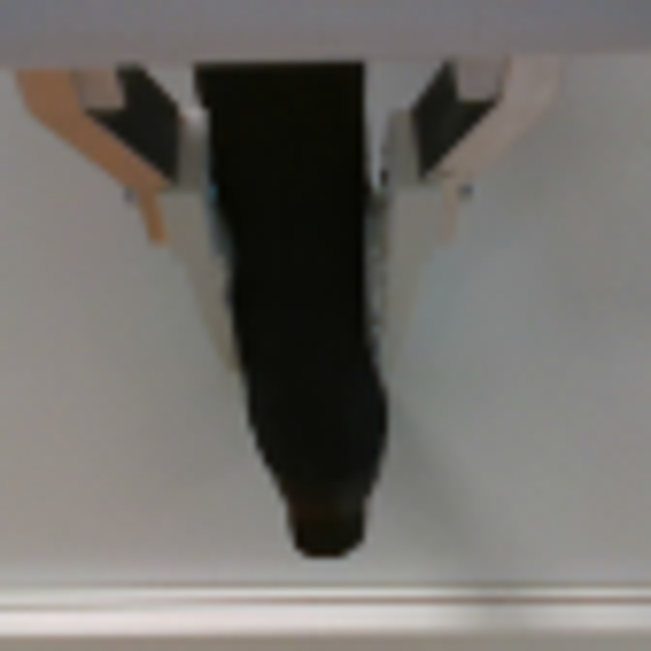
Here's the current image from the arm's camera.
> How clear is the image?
It is blurry and low in detail, with the dark object showing almost as a silhouette.
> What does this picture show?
A long, dark object that narrows to a blunt tip sits between your two gripper fingers, in front of a plain pale grey surface.
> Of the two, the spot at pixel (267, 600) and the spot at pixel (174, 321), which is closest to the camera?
the spot at pixel (174, 321)
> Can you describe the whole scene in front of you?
Your gripper's two fingers reach in from the top left and top right, on either side of a nearly black, elongated object that tapers to a blunt end. Behind it is a plain pale grey surface, and a lighter horizontal strip runs across near the bottom of the view.
